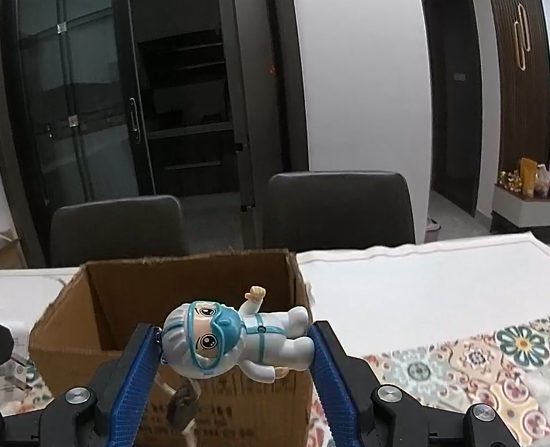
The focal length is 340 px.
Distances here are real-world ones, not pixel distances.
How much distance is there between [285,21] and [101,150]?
1.04 metres

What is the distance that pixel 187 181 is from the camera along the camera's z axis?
3376mm

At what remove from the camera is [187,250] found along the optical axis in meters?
0.72

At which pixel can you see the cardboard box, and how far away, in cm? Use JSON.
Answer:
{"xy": [74, 337], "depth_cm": 28.2}

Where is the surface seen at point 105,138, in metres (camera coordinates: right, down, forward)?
(-0.800, -0.424, 1.443)

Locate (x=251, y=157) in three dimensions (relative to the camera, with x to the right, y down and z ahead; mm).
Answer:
(-112, -326, 1651)

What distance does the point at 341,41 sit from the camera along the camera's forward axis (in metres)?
1.25

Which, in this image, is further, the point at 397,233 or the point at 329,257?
the point at 397,233

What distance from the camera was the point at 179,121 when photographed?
3240 mm

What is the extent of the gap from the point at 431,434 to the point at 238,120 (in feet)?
5.39

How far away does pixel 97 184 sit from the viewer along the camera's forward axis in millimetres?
1530

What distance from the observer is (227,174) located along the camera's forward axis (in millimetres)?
3373

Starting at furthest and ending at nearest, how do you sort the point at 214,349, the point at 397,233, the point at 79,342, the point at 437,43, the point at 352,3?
the point at 437,43 > the point at 352,3 > the point at 397,233 > the point at 79,342 > the point at 214,349

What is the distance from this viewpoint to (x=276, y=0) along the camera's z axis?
1.19 meters

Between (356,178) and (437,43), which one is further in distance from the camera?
(437,43)

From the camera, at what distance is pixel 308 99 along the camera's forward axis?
1.34 m

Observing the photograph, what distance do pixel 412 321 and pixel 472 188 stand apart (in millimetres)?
2847

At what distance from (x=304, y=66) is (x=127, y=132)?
856mm
